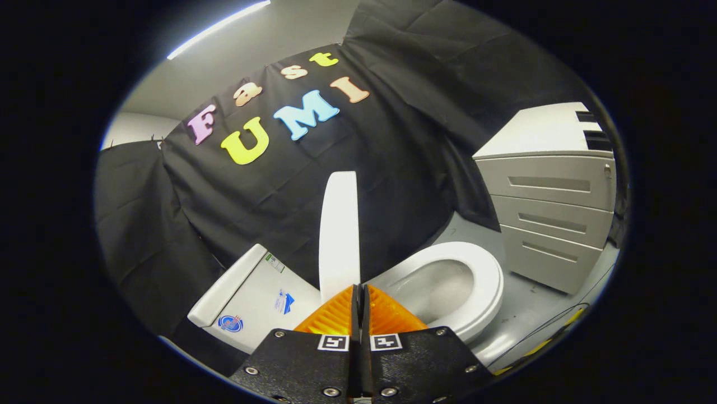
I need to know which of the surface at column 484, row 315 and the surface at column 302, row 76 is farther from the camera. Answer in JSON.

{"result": "surface at column 302, row 76"}

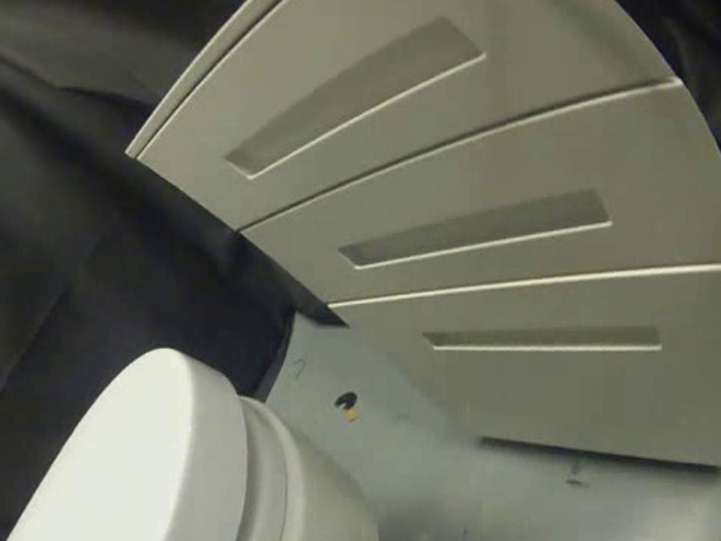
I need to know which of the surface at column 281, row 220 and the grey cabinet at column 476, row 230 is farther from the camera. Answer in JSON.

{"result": "surface at column 281, row 220"}

